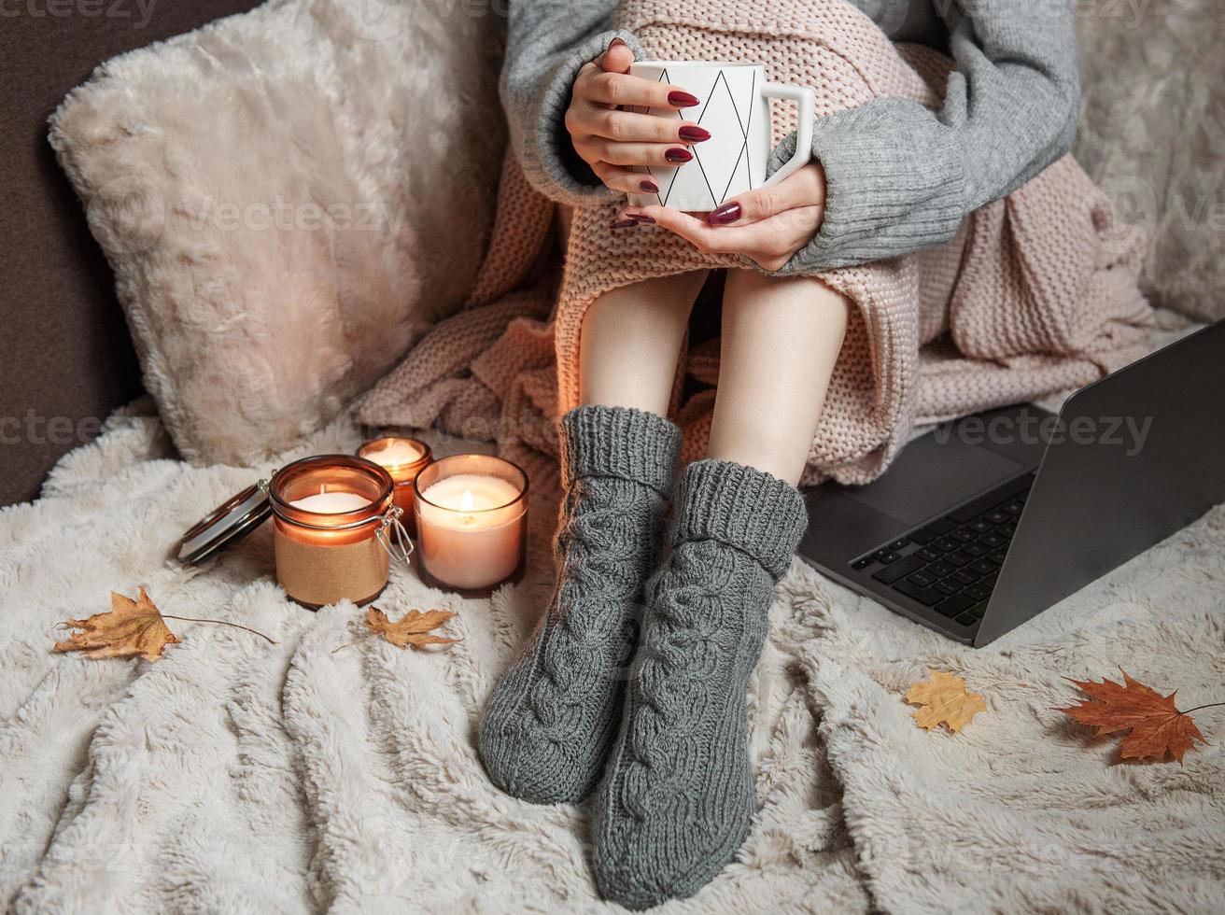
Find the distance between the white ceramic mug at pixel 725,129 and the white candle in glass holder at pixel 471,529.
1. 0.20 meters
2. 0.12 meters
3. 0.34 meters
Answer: 3
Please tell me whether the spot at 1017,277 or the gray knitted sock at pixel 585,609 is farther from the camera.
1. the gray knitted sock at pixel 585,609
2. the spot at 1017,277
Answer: 2
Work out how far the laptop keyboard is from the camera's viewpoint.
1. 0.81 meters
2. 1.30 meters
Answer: 2
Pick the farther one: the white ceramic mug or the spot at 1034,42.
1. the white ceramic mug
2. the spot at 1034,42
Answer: 2
